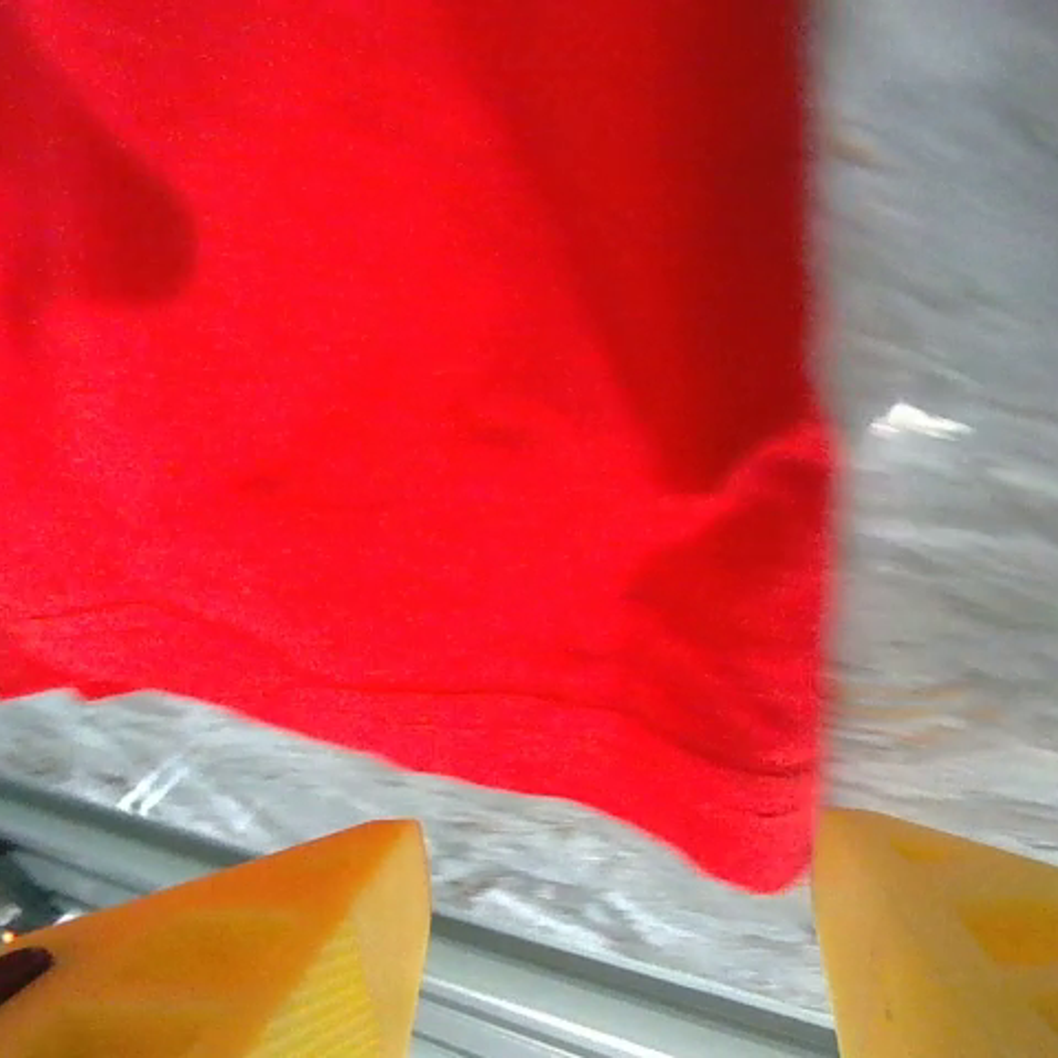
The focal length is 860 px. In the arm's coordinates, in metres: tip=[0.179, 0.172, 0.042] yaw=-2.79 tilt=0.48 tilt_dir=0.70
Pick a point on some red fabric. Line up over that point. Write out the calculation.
Red fabric: at (360, 402)
Where the gripper would land: (699, 711)
Error right in the image ≈ -0.049 m
Error up in the image ≈ 0.033 m
Image right, in the arm's axes = (cos(yaw), sin(yaw)) = (cos(-2.79), sin(-2.79)) = (-0.939, -0.344)
Image up, in the arm's axes = (-sin(yaw), cos(yaw)) = (0.344, -0.939)
Move = error right × image right + error up × image up = -0.049 × (-0.939, -0.344) + 0.033 × (0.344, -0.939) = (0.057, -0.014) m
Target = tip + move = (0.179, 0.172) + (0.057, -0.014) = (0.236, 0.158) m
Distance to move = √(0.057² + (-0.014)²) = 0.059 m
Lined up already (within 0.02 m)? 0.059 ≥ 0.02, so no
